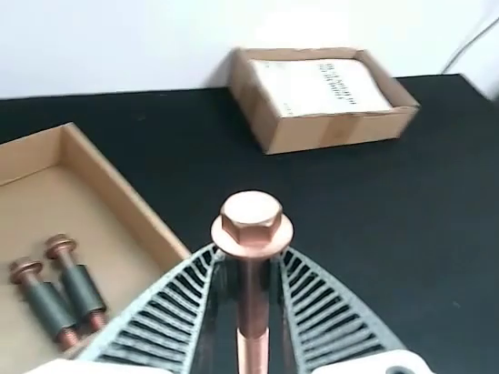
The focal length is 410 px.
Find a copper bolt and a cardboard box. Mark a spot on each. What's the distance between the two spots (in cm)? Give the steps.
Copper bolt: pixel (251, 231), depth ~ 11.1 cm
Cardboard box: pixel (279, 134), depth ~ 44.8 cm
Gap across the image ~ 6.3 cm
Depth gap = 44.8 - 11.1 = 33.7 cm
Total distance = sqrt(gap across the image**2 + depth gap**2) = sqrt(6.3**2 + 33.7**2) = 34.3 cm
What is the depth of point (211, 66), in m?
0.509
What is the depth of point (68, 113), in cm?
42.3
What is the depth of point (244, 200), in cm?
11.8
